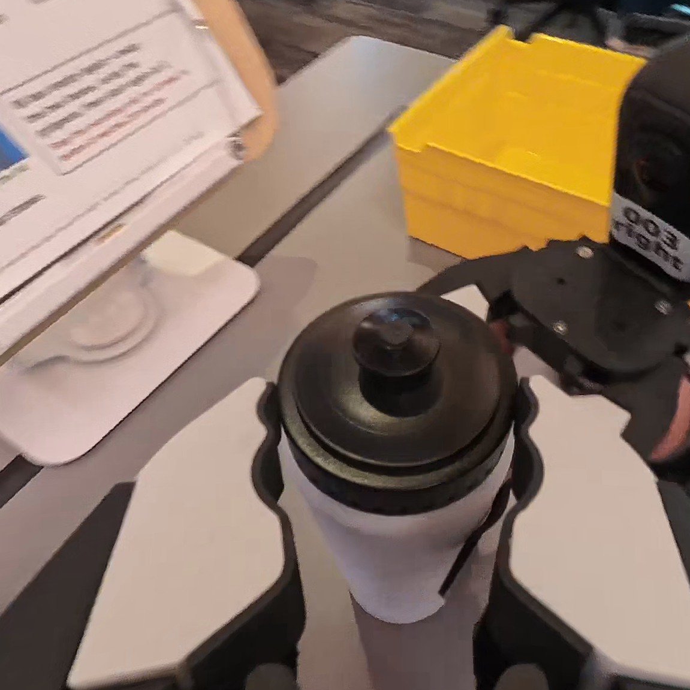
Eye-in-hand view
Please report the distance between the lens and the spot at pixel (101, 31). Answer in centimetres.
approximately 31.5 centimetres
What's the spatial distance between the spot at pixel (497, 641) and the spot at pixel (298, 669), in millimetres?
approximately 242 millimetres
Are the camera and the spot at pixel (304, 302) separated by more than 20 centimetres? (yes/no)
yes
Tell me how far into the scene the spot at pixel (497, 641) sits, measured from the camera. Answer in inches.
approximately 2.6 inches
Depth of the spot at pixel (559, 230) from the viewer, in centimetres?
approximately 36.4 centimetres
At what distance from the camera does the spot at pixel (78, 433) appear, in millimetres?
approximately 374 millimetres
